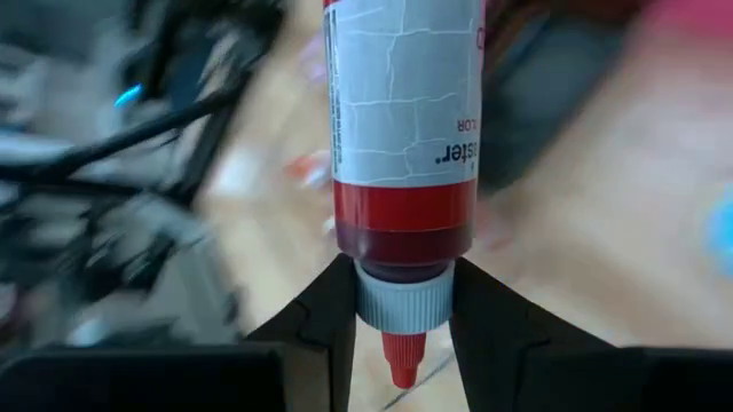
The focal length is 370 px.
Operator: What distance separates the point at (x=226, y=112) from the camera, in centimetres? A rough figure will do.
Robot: 65 centimetres
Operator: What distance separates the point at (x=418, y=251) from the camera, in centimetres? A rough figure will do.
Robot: 8 centimetres
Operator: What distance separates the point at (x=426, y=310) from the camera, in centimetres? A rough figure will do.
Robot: 9 centimetres
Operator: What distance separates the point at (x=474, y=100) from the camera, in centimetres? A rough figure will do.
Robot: 8 centimetres
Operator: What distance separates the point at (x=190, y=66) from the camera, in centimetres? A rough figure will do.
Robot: 95 centimetres
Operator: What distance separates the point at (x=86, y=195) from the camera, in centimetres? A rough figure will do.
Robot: 60 centimetres
